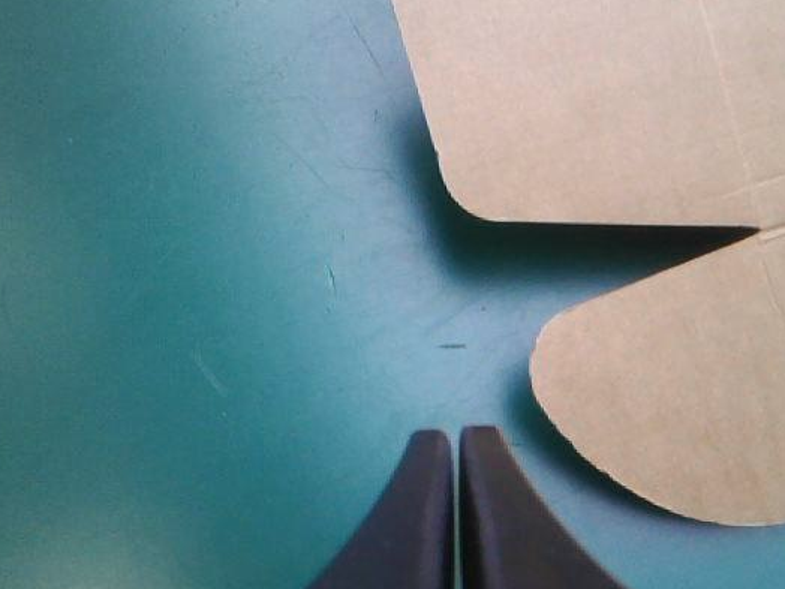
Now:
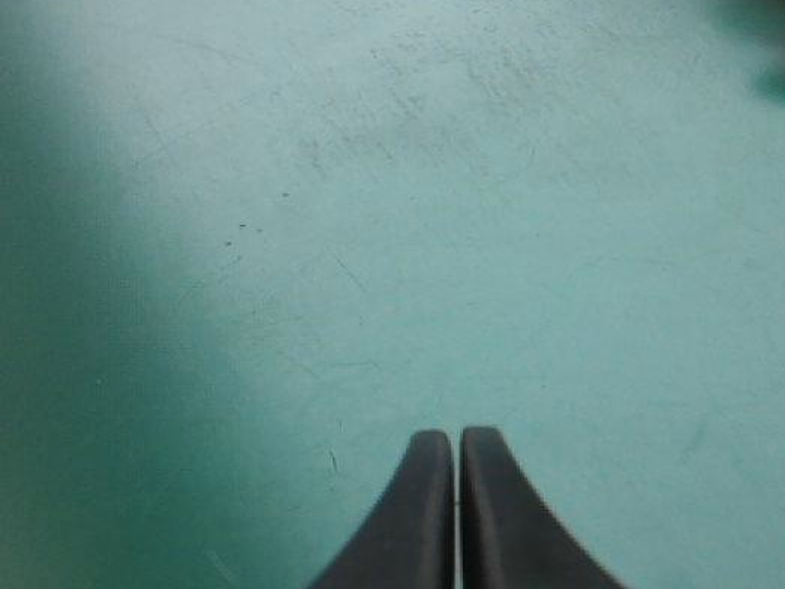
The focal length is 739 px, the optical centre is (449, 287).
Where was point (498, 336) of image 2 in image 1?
hidden
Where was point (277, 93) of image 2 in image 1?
out of view
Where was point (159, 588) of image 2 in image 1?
[143, 385]
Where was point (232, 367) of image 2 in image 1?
[225, 150]
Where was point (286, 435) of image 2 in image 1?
[283, 242]
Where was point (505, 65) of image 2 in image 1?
out of view
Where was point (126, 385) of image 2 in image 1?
[103, 151]
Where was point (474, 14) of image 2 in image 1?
out of view
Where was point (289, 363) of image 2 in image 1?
[290, 156]
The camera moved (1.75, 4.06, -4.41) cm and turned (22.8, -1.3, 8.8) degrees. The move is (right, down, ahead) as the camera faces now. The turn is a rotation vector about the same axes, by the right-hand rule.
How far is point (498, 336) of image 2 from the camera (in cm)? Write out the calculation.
In image 1: hidden, so can't triangulate
Depth ~ 33.5 cm
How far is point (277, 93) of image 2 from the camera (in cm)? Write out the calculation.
In image 1: out of view, so can't triangulate
Depth ~ 46.3 cm
